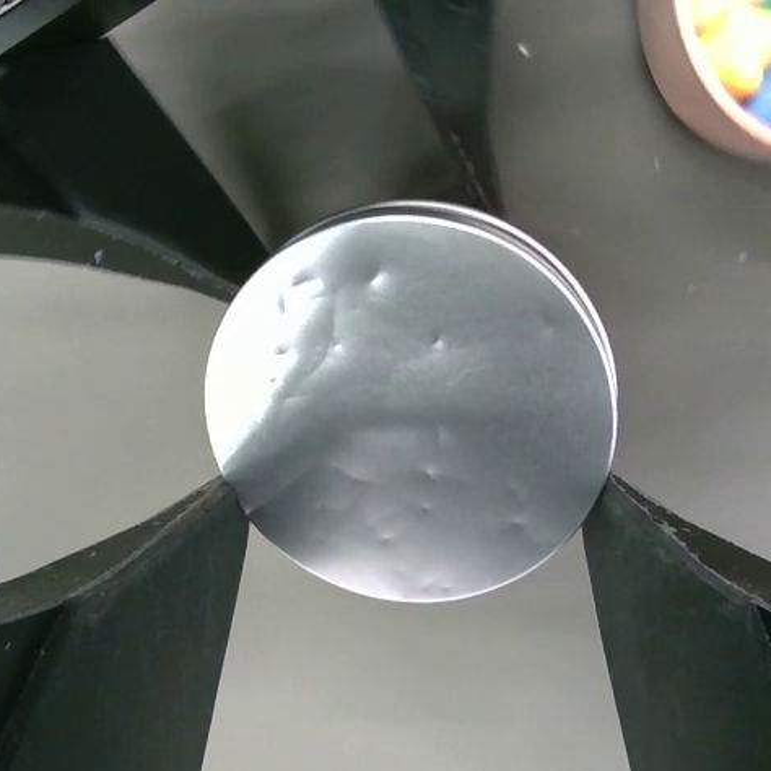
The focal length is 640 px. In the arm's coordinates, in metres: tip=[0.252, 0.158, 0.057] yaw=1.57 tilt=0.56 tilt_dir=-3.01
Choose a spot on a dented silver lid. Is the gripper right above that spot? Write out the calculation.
Dented silver lid: pixel (412, 386)
Where the gripper would land: (416, 482)
Error right in the image ≈ 0.001 m
Error up in the image ≈ 0.029 m
Image right, in the arm's axes = (cos(yaw), sin(yaw)) = (cos(1.57), sin(1.57)) = (0.001, 1.000)
Image up, in the arm's axes = (-sin(yaw), cos(yaw)) = (-1.000, 0.001)
Move = error right × image right + error up × image up = 0.001 × (0.001, 1.000) + 0.029 × (-1.000, 0.001) = (-0.029, 0.001) m
Goal = tip + move = (0.252, 0.158) + (-0.029, 0.001) = (0.223, 0.159) m
Length of the move = √((-0.029)² + 0.001²) = 0.029 m
Lined up (within 0.02 m)? 0.029 ≥ 0.02, so no
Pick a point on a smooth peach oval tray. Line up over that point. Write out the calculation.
Smooth peach oval tray: pixel (690, 88)
Where the gripper would land: (416, 482)
Error right in the image ≈ 0.057 m
Error up in the image ≈ 0.086 m
Image right, in the arm's axes = (cos(yaw), sin(yaw)) = (cos(1.57), sin(1.57)) = (0.001, 1.000)
Image up, in the arm's axes = (-sin(yaw), cos(yaw)) = (-1.000, 0.001)
Move = error right × image right + error up × image up = 0.057 × (0.001, 1.000) + 0.086 × (-1.000, 0.001) = (-0.086, 0.057) m
Goal = tip + move = (0.252, 0.158) + (-0.086, 0.057) = (0.166, 0.215) m
Length of the move = √((-0.086)² + 0.057²) = 0.103 m
Already lined up (within 0.02 m)? 0.103 ≥ 0.02, so no
